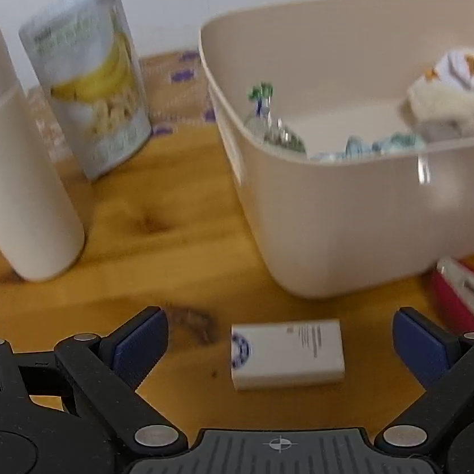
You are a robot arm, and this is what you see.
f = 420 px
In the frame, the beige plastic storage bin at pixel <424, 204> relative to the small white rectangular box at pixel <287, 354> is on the right.
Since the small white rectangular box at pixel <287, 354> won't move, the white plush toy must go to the left in the image to meet it.
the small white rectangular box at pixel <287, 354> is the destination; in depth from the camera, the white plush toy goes closer
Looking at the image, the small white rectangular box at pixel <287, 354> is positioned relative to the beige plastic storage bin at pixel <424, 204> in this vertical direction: down.
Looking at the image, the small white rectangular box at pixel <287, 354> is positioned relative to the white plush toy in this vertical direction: down.
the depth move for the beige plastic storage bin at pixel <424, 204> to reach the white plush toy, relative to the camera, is farther
